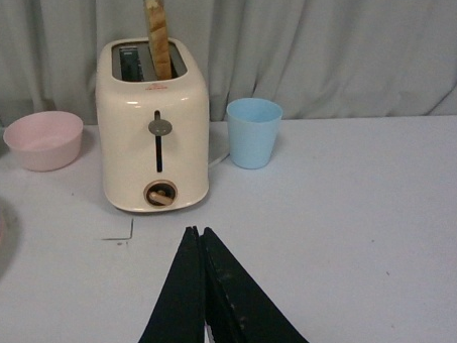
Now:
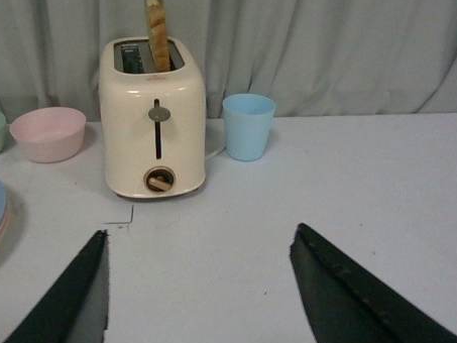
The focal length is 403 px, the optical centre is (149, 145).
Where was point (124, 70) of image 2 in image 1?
[123, 76]
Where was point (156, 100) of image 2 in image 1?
[157, 111]
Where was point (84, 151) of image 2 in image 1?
[81, 158]
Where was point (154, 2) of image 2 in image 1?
[154, 4]
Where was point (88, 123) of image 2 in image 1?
[85, 127]
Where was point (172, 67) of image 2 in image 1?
[173, 73]
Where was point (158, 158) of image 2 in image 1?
[159, 172]
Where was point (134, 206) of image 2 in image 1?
[134, 220]
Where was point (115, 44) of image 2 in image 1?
[113, 47]
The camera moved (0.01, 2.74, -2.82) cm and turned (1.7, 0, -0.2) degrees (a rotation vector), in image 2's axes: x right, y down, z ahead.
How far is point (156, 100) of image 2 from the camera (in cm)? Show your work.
In image 1: (157, 111)
Lens distortion: small
With the camera's turn undone = (157, 111) rotated by (-1.7, 0, 0.2) degrees = (157, 123)
Parallax in y = 123 − 100 = 23 px
Pixels from centre = 123 − 145 = -22 px
Depth = (focal length × move down − pixels from centre × move ahead) / parallax = (403 × 2.74 − (-22) × (-2.82)) / 23 = (1104.22 − 62.04) / 23 = 1042.18 / 23 = 45.3 cm
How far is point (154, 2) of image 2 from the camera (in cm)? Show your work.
In image 1: (154, 4)
Lens distortion: small
With the camera's turn undone = (154, 4) rotated by (-1.7, 0, 0.2) degrees = (154, 17)
Parallax in y = 17 − 2 = 15 px
Pixels from centre = 17 − 145 = -128 px
Depth = (focal length × move down − pixels from centre × move ahead) / parallax = (403 × 2.74 − (-128) × (-2.82)) / 15 = (1104.22 − 360.96) / 15 = 743.26 / 15 = 49.6 cm
